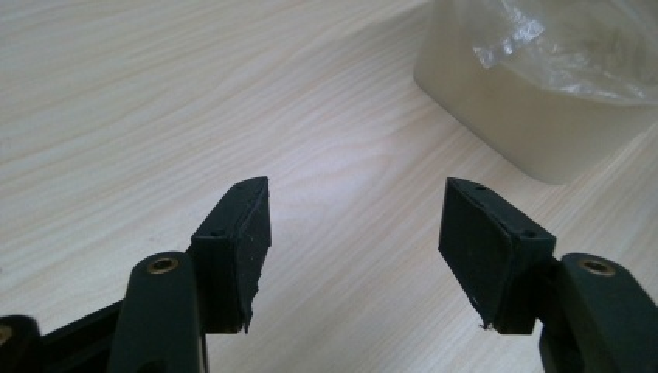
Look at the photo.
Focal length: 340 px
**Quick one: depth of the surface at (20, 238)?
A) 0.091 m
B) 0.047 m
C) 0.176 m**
C

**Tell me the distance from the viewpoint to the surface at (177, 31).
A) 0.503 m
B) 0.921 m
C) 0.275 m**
C

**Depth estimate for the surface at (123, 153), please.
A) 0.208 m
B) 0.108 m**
A

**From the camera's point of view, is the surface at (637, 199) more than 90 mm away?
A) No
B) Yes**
B

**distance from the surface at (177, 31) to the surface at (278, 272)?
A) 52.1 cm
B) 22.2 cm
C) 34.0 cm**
B

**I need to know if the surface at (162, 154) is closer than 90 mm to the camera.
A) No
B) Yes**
A

